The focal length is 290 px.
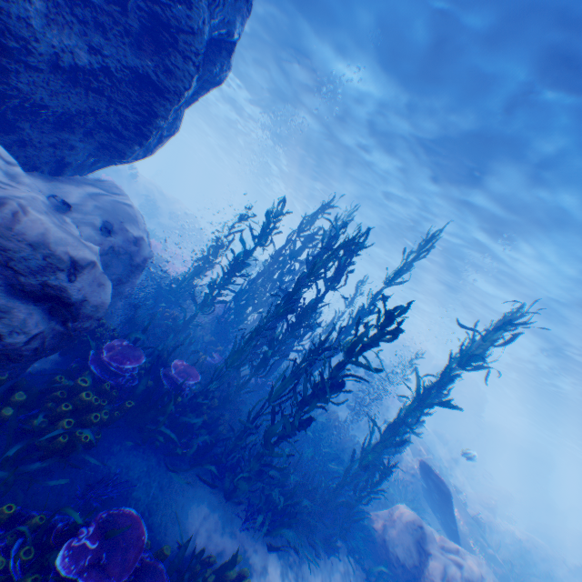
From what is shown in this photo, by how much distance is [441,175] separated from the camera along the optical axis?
1352 centimetres

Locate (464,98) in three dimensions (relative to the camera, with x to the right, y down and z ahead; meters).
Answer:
(5.68, -6.31, 9.55)

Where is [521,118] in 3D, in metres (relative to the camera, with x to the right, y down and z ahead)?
(6.94, -5.19, 8.77)

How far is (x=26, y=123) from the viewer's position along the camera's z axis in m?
5.25

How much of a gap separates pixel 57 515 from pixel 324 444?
8.36m

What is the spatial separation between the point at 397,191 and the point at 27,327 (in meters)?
18.1

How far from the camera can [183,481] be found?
5.74m

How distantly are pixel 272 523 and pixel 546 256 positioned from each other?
15.1 metres

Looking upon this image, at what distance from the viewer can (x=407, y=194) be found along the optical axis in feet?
55.7

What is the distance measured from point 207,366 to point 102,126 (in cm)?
663

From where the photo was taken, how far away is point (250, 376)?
7.80 meters

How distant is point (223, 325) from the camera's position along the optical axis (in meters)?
10.8

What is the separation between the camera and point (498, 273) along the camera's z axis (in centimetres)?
1703

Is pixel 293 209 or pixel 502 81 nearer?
pixel 502 81

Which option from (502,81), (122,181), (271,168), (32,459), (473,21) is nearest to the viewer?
(32,459)

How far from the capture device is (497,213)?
1290cm

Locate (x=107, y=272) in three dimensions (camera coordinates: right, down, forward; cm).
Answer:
(-401, -41, 637)

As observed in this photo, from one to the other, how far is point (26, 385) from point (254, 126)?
89.0 feet

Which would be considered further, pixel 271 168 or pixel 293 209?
pixel 293 209

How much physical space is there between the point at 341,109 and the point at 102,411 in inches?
631

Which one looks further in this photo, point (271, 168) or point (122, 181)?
point (271, 168)

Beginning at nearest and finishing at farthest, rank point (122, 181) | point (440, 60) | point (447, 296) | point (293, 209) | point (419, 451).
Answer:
1. point (440, 60)
2. point (419, 451)
3. point (122, 181)
4. point (447, 296)
5. point (293, 209)

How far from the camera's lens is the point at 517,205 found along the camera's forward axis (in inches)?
461
